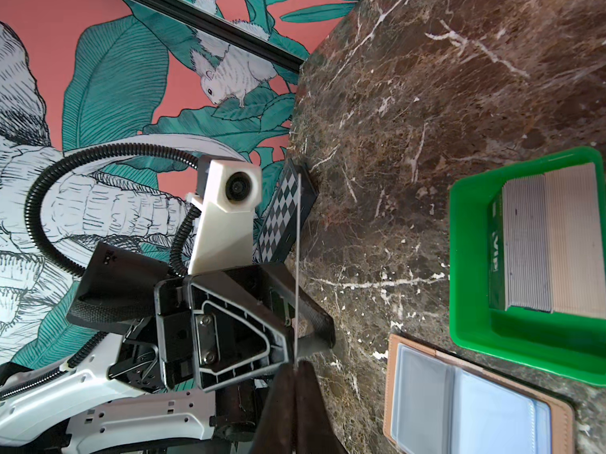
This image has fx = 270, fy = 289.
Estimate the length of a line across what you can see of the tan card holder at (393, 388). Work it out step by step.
Real size: about 16.1 cm
Edge pixels: (386, 393), (566, 403)
Size in pixels = sqrt((566 - 386)^2 + (403 - 393)^2) = 180 px
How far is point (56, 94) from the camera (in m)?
0.593
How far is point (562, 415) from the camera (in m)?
0.182
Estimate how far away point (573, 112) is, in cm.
20.7
